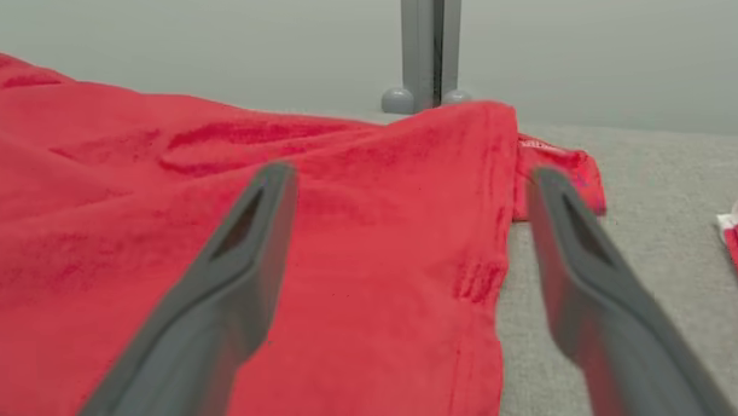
Query: Find which of pixel (x=462, y=223) and pixel (x=699, y=151) lies farther from the camera.
[A] pixel (x=462, y=223) [B] pixel (x=699, y=151)
Result: [B] pixel (x=699, y=151)
Query: What is the Euclidean distance between pixel (x=173, y=317) and pixel (x=709, y=283)?
[A] 0.415 m [B] 0.071 m [C] 0.128 m [D] 0.230 m
Result: [D] 0.230 m
Query: So how far away from us is pixel (x=709, y=283) in this picture?
[A] 0.109 m [B] 0.237 m
Result: [B] 0.237 m
Query: Farther one, pixel (x=703, y=336) or pixel (x=19, y=12)?
[A] pixel (x=703, y=336) [B] pixel (x=19, y=12)
Result: [B] pixel (x=19, y=12)
Query: Tell me the distance between pixel (x=699, y=151) and pixel (x=75, y=91).
[A] 0.762 m [B] 0.254 m [C] 0.528 m [D] 0.366 m
Result: [D] 0.366 m
